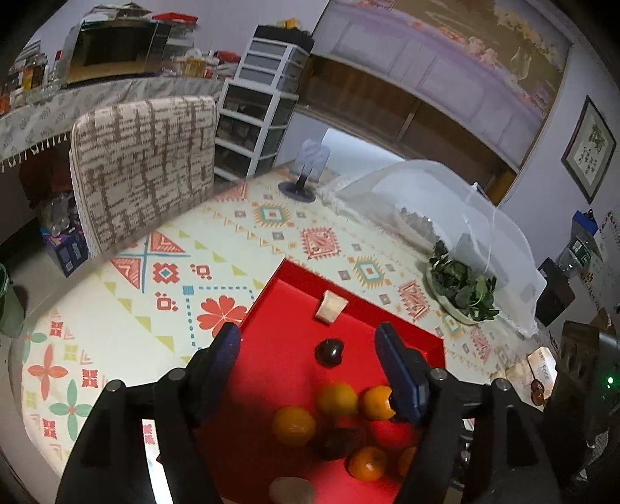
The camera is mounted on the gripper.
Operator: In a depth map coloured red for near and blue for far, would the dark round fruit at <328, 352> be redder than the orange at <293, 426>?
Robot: no
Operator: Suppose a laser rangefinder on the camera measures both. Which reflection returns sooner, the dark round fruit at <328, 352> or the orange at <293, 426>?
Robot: the orange
